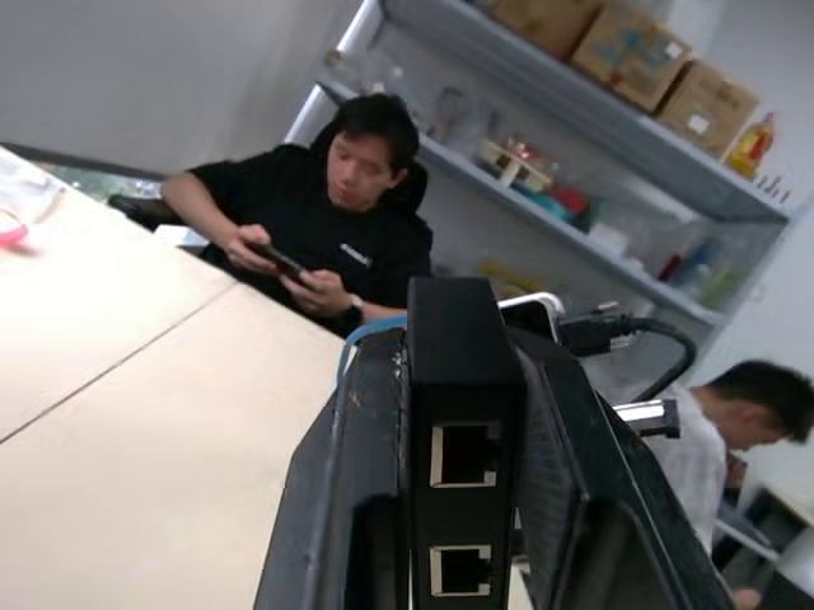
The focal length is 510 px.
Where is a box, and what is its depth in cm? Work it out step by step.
Position in the image: (628, 51)
Edges: (592, 28), (674, 80)
Size in the image = √((674 − 592)² + (80 − 28)²) = 97 px
True size ≈ 26.8 cm
Distance from the camera = focal length × true size / size in the image = 510 × 26.8 / 97 = 140.9 cm
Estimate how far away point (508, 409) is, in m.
0.074
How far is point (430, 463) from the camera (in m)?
0.077
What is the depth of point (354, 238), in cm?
110.0
